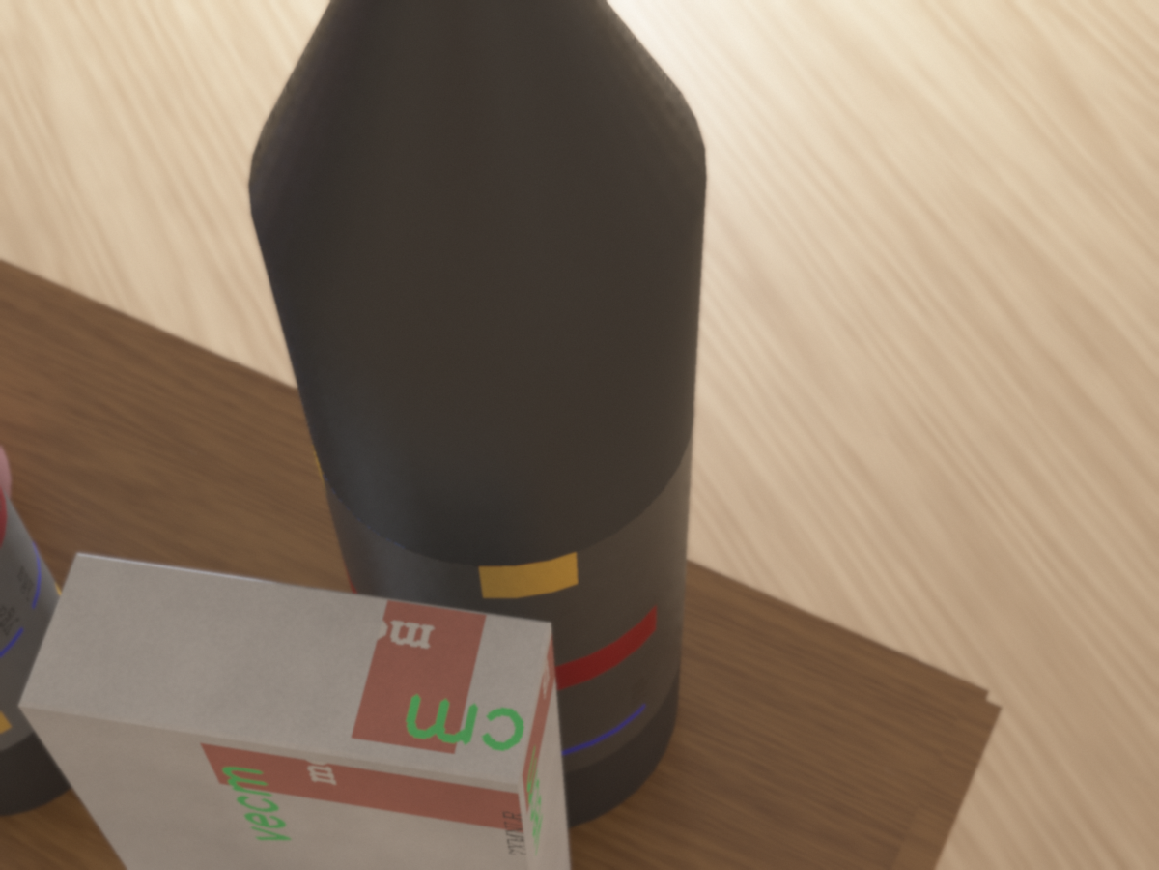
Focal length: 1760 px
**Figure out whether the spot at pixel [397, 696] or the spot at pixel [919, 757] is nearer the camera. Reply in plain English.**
Of the spot at pixel [919, 757] and the spot at pixel [397, 696], the camera is closer to the spot at pixel [397, 696].

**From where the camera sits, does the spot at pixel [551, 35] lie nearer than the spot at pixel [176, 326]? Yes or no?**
Yes.

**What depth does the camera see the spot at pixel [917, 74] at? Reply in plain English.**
The spot at pixel [917, 74] has a depth from the camera of 1360 mm.

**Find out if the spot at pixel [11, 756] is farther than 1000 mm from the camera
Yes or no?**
No.

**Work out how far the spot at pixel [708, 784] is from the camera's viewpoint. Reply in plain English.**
Relative to the camera, the spot at pixel [708, 784] sits at a depth of 514 mm.

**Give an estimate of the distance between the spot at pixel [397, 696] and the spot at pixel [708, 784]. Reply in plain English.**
The spot at pixel [397, 696] and the spot at pixel [708, 784] sit about 192 mm from each other.

